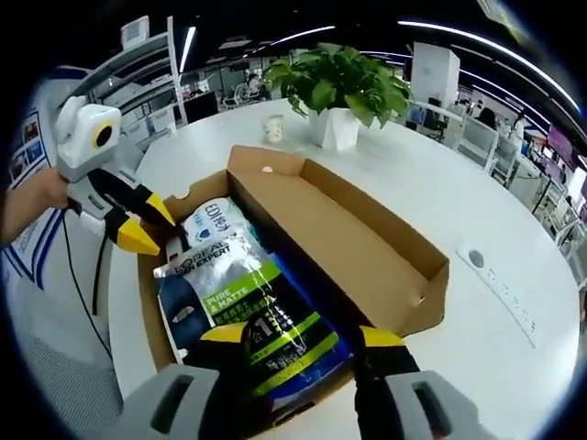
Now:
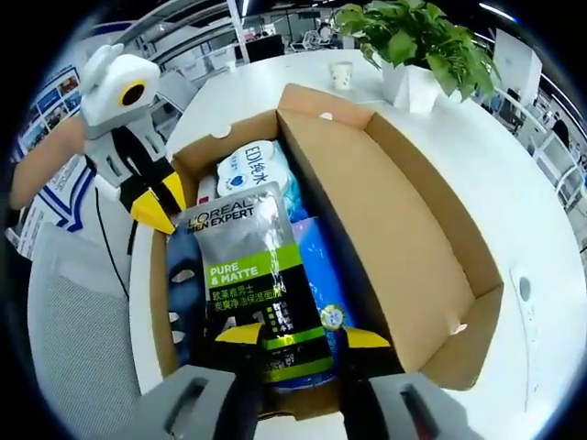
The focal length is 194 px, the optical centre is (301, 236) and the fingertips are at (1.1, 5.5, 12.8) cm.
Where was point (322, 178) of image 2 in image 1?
[276, 217]
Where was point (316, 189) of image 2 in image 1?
[272, 229]
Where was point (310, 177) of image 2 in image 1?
[265, 221]
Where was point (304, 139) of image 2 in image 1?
[254, 190]
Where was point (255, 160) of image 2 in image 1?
[216, 215]
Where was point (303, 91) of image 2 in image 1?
[246, 150]
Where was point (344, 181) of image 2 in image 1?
[293, 218]
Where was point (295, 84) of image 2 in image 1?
[239, 146]
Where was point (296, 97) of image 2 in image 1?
[242, 157]
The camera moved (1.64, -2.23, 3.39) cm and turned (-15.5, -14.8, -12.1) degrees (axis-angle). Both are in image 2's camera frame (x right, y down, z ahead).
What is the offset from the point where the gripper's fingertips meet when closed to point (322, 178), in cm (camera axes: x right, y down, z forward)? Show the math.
In image 1: (276, 217)
Lens distortion: too large to triangulate
Depth ~ 14.0 cm
Right of the camera ~ 1.6 cm
Down from the camera ~ -4.4 cm
From the fingertips = (right, down, depth) - fingertips = (1.6, -4.4, 14.0) - (1.1, 5.5, 12.8) = (0.5, -9.9, 1.2) cm
Between the fingers? no
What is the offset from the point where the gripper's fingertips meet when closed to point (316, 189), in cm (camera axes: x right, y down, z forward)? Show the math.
In image 1: (272, 229)
Lens distortion: small
Without the rotation = (272, 229) rotated by (15.5, 14.8, 12.1) degrees = (330, 174)
Parallax in y = 174 - 189 = -15 px
Pixels from centre = 174 - 236 = -62 px
Depth = (focal length * move down - pixels from centre * move ahead) / parallax = (194 * (-2.23) - (-62) * 3.39) / (-15) = (-432.62 - (-210.18)) / (-15) = -222.44 / (-15) = 14.8 cm
Right of the camera = (x - centre x) * depth / focal length = (316 - 301) * 14.8 / 194 = 1.1 cm
Down from the camera = (y - centre y) * depth / focal length = (189 - 236) * 14.8 / 194 = -3.6 cm
From the fingertips = (right, down, depth) - fingertips = (1.1, -3.6, 14.8) - (1.1, 5.5, 12.8) = (0.0, -9.1, 2.0) cm
Between the fingers? no
